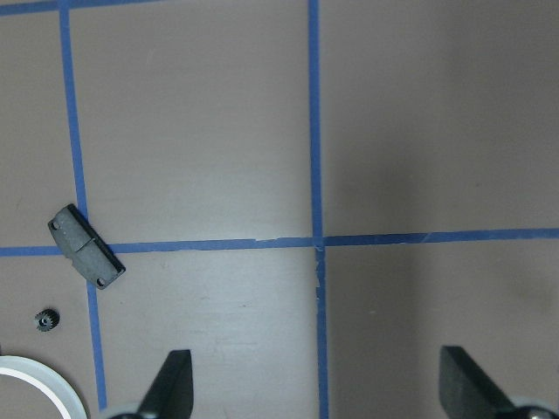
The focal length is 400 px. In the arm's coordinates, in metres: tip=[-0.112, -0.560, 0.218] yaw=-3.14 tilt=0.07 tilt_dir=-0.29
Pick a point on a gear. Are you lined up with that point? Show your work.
Gear: pixel (47, 319)
Spot straight below the gripper: (313, 245)
Error right in the picture ≈ -0.279 m
Error up in the picture ≈ -0.074 m
Picture right, in the arm's axes = (cos(yaw), sin(yaw)) = (cos(-3.14), sin(-3.14)) = (-1.000, -0.002)
Picture up, in the arm's axes = (-sin(yaw), cos(yaw)) = (0.002, -1.000)
Move = error right × picture right + error up × picture up = -0.279 × (-1.000, -0.002) + (-0.074) × (0.002, -1.000) = (0.279, 0.075) m
Goal = tip + move = (-0.112, -0.560) + (0.279, 0.075) = (0.167, -0.485) m
Distance to move = √(0.279² + 0.075²) = 0.289 m
Lined up (within 0.02 m)? 0.289 ≥ 0.02, so no
